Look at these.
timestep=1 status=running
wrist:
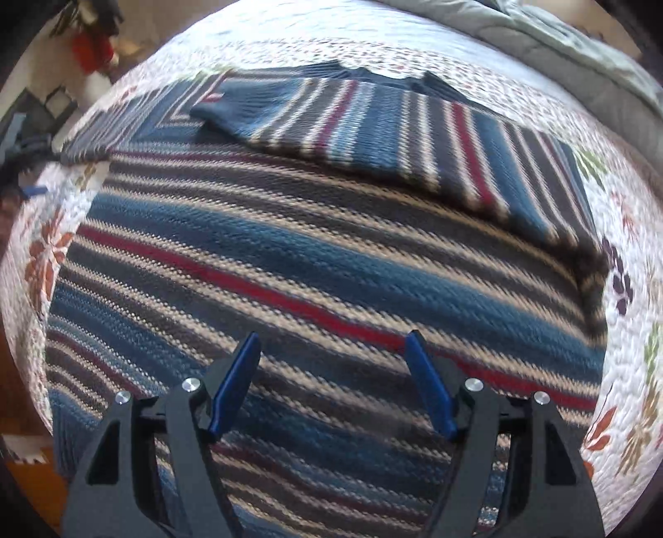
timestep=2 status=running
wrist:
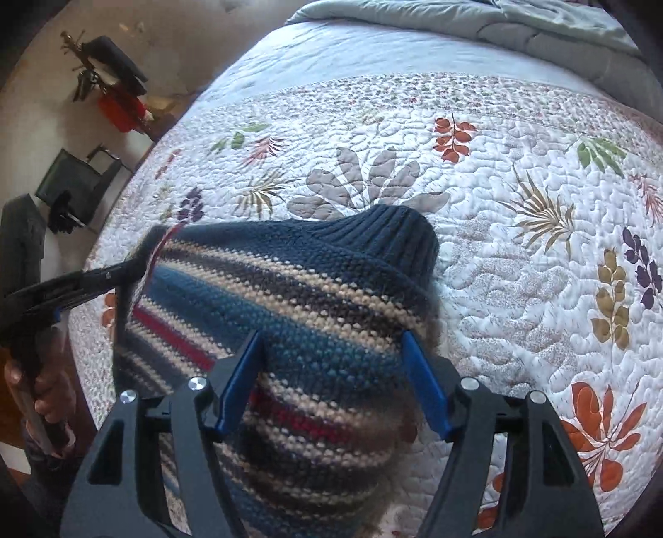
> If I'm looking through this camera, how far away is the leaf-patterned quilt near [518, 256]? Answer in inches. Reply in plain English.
Approximately 6.6in.
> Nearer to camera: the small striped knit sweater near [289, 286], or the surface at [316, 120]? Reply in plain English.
The small striped knit sweater near [289, 286] is closest.
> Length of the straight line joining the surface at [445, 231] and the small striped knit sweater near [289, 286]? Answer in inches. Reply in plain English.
My estimate is 5.7in.
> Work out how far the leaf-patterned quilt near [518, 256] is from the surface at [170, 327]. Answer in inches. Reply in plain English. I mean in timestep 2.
They're about 10.4in apart.
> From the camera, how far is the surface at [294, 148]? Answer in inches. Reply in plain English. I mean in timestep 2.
Maybe 13.1in.
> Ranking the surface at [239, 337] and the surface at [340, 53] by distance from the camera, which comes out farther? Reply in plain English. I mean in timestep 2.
That would be the surface at [340, 53].
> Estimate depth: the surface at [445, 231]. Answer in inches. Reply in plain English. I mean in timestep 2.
Roughly 7.9in.
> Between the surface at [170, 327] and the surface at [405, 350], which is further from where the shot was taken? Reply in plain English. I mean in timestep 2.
It's the surface at [170, 327].
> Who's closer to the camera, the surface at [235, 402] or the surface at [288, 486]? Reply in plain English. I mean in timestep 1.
It looks like the surface at [235, 402] is nearer.
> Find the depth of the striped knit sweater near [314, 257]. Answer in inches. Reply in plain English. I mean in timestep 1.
Estimated at 6.3in.
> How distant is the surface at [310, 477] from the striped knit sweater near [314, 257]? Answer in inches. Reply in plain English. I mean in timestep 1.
5.6in or so.
